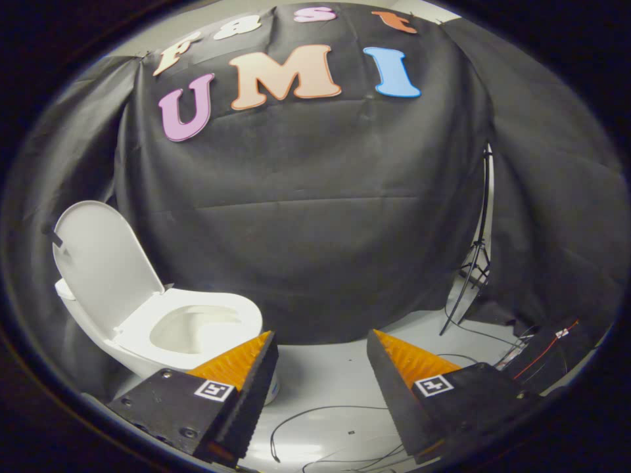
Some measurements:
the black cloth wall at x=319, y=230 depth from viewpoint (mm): 650
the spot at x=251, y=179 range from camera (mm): 614
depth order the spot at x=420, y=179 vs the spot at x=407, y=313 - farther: spot at x=407, y=313
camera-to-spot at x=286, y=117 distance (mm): 545
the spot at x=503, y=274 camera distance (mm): 585
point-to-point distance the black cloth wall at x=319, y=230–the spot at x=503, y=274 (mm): 771
